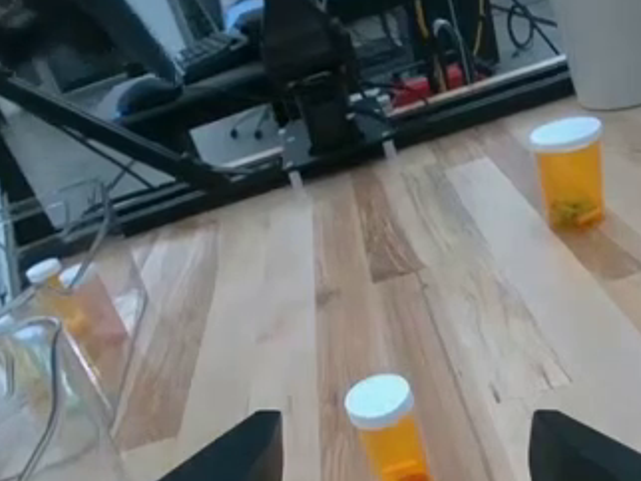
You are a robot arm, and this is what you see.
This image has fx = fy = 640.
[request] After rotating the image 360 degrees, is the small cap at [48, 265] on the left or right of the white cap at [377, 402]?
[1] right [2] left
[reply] 2
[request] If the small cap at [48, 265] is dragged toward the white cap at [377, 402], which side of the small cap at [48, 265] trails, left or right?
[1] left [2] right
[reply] 1
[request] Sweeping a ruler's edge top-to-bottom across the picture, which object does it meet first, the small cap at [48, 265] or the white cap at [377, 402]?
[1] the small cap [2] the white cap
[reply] 1
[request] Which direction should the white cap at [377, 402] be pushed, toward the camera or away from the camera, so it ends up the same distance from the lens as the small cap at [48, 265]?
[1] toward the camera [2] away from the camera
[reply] 2
